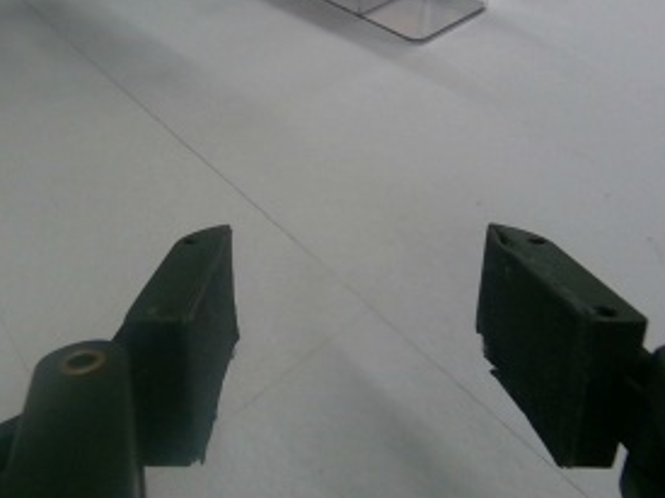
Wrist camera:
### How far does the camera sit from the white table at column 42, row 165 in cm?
21.6cm

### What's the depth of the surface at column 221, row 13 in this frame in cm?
29.7cm

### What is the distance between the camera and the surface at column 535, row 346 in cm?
8.2cm

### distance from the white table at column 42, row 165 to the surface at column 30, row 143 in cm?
1.9cm

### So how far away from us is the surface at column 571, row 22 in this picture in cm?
27.4cm

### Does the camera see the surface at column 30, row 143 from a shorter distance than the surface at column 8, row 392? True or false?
False

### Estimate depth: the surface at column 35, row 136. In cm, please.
23.0cm

